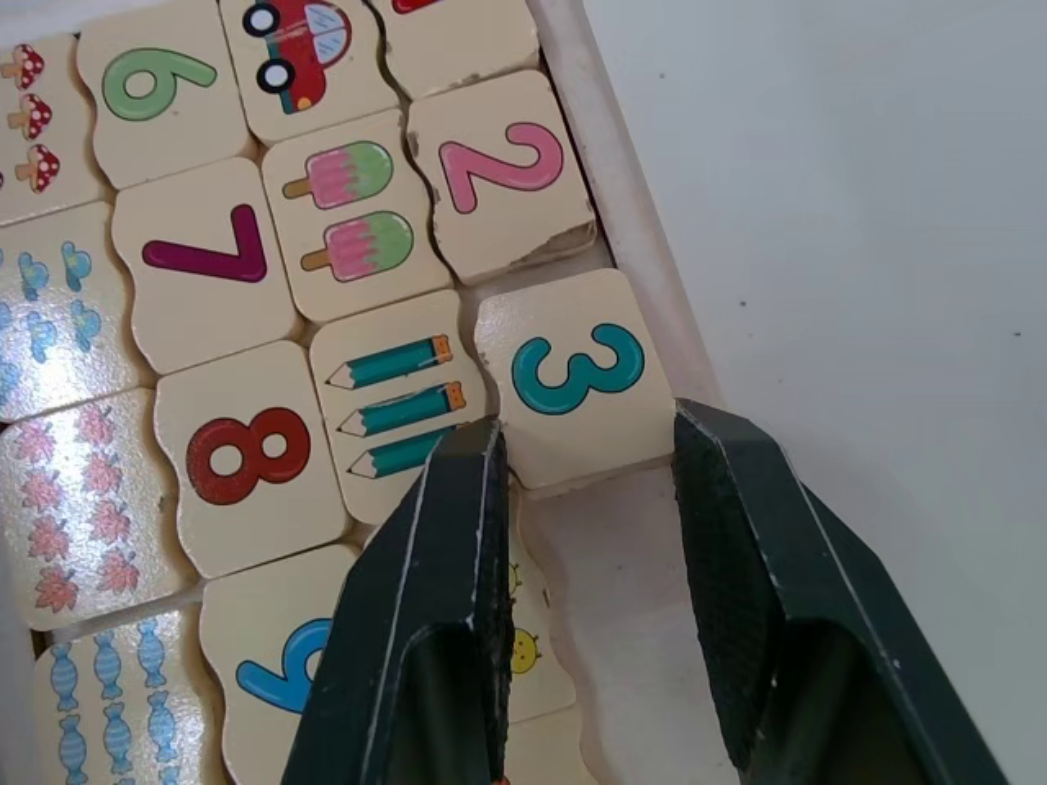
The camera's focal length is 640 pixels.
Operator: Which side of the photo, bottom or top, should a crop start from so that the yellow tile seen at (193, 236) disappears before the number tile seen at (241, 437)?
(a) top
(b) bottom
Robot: a
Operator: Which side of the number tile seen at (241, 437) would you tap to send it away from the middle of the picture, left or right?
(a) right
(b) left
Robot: a
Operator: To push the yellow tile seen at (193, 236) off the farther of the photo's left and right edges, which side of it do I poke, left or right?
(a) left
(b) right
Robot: a
